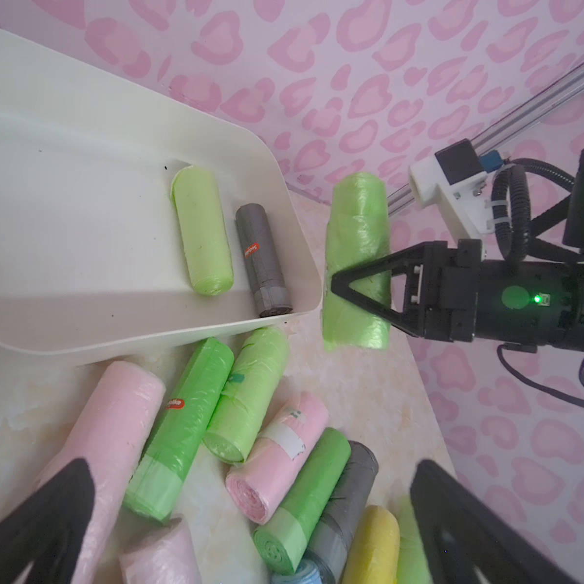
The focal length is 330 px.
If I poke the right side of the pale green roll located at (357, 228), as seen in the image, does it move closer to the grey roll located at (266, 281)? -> yes
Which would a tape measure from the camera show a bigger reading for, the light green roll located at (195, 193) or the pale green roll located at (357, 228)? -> the light green roll
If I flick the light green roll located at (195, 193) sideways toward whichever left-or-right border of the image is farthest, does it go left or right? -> right
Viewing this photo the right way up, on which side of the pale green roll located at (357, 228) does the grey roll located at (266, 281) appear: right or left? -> left
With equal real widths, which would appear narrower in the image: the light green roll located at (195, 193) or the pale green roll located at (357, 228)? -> the light green roll
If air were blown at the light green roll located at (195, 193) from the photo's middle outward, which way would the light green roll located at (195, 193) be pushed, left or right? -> left
